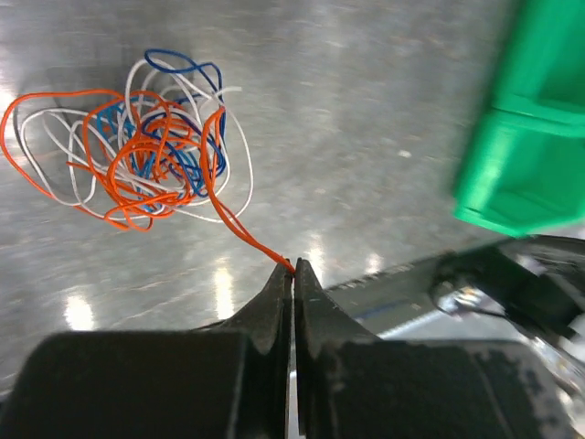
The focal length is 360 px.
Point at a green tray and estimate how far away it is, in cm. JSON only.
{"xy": [521, 187], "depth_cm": 48.5}
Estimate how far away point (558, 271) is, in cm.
16.9
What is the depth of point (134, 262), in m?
0.275
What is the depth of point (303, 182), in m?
0.314
